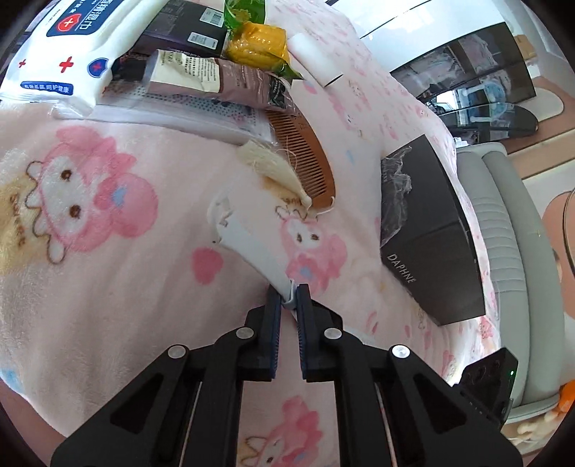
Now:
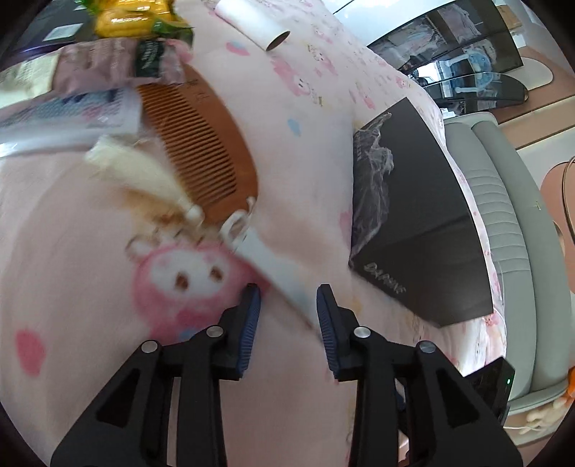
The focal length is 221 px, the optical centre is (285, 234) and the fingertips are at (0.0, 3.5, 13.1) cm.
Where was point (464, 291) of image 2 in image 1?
[459, 290]
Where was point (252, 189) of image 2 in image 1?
[333, 192]
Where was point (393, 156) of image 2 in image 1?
[411, 180]
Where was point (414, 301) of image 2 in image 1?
[420, 294]
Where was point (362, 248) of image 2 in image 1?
[388, 241]
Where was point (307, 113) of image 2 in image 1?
[354, 145]
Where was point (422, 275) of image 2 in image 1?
[428, 269]
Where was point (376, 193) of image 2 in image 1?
[397, 206]
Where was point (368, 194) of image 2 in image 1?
[392, 207]
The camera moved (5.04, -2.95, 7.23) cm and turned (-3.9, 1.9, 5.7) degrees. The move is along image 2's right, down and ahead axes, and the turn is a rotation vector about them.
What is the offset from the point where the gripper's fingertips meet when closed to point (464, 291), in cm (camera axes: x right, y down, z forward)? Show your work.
Match in image 1: (459, 290)
Lens distortion: too large to triangulate
Depth by eye ≈ 18.9 cm
Right of the camera ≈ 20.8 cm
Down from the camera ≈ 6.8 cm
Offset = (right, down, depth) − fingertips = (20.8, 6.8, 18.9) − (0.0, 3.5, 13.1) = (20.8, 3.3, 5.8) cm
Would the fingertips close on that exact spot? no
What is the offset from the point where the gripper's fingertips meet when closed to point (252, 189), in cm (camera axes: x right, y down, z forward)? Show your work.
Match in image 1: (333, 192)
Lens distortion: small
With the camera's turn undone = (333, 192) rotated by (3.9, -1.9, -5.7) degrees = (321, 172)
Disparity in x = 321 − 252 = 69 px
Pixels from centre = 321 − 285 = 36 px
Depth = (focal length × move right − pixels from centre × move ahead) / disparity = (221 × 5.04 − 36 × 7.23) / 69 = (1113.84 − 260.28) / 69 = 853.56 / 69 = 12.4 cm
Right of the camera = (x − centre x) × depth / focal length = (252 − 285) × 12.4 / 221 = -1.9 cm
Down from the camera = (y − centre y) × depth / focal length = (189 − 234) × 12.4 / 221 = -2.5 cm
Offset = (right, down, depth) − fingertips = (-1.9, -2.5, 12.4) − (0.0, 3.5, 13.1) = (-1.9, -6.0, -0.7) cm
Would the fingertips close on that exact spot? no
